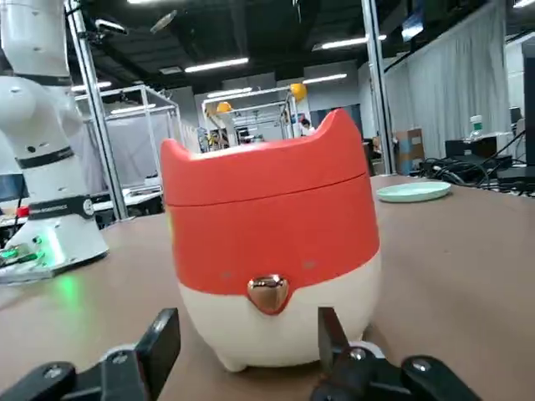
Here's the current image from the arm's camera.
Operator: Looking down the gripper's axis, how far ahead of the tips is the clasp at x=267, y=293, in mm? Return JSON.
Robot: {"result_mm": 46}
